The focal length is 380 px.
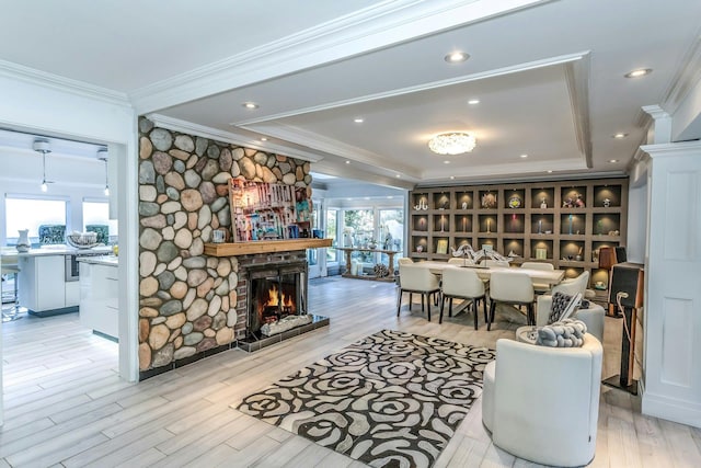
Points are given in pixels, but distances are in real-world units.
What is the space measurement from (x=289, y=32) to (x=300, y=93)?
0.61 metres

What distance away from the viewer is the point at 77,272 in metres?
5.93

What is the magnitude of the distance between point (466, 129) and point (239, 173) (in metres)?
2.64

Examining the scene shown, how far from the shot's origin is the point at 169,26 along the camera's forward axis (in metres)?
2.11

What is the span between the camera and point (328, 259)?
35.1ft

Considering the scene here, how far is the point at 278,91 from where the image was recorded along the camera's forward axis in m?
2.73

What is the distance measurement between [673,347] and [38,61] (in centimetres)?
507

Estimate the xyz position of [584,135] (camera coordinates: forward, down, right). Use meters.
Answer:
(3.93, -1.01, 2.41)

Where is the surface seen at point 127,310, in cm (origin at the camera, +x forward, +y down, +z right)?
(352, 71, -205)

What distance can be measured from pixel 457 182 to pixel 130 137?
632cm

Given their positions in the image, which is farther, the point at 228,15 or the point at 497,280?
the point at 497,280

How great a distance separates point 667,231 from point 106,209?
854cm

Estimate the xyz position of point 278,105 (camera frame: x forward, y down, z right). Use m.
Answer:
(3.06, -1.03, -0.58)

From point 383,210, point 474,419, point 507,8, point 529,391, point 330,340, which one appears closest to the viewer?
point 507,8

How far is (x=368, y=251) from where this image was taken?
1028 cm

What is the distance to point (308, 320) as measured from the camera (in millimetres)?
5176

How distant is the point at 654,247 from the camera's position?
2.99m

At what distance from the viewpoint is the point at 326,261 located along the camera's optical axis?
10.5 m

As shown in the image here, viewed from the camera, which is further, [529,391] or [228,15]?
[529,391]

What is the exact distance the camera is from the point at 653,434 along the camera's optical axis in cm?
271

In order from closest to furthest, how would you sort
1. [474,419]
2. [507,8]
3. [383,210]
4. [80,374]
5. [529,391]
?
[507,8] → [529,391] → [474,419] → [80,374] → [383,210]

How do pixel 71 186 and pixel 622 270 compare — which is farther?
pixel 71 186

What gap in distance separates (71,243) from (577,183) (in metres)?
8.93
